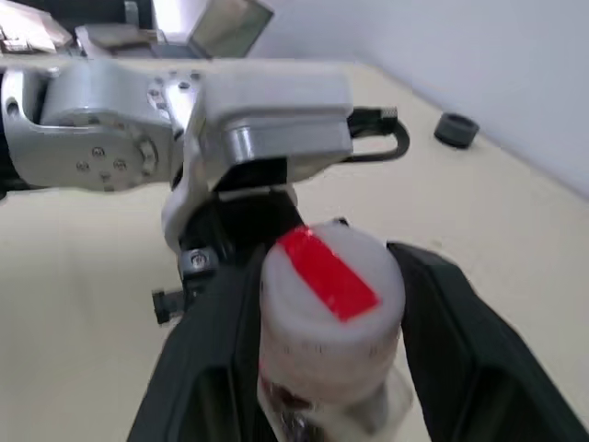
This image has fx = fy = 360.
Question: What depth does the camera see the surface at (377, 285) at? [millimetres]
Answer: 92 mm

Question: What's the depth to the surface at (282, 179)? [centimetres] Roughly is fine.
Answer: 14 cm

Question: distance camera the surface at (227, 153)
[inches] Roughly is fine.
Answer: 4 in

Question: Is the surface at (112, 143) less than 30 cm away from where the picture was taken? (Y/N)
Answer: Y

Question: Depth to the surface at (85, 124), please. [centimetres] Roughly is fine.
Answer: 17 cm

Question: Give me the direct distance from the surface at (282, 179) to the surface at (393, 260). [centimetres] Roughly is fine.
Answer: 6 cm

